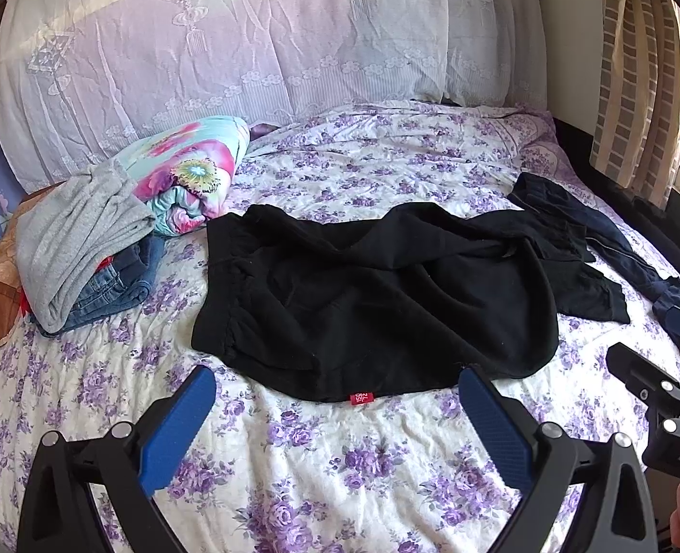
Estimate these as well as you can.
The z-distance from the camera to the spot at pixel (417, 366) is 27.1 centimetres.
The depth of the spot at pixel (432, 432) is 22.4 centimetres.
Measured point to point, the spot at pixel (165, 274) and the spot at pixel (450, 498) are 44.3 centimetres apart.
From the viewpoint of this photo, the spot at pixel (165, 274) is 38.3 centimetres away.
Of the spot at pixel (450, 498) and the spot at pixel (233, 320), the one sitting further away is the spot at pixel (233, 320).
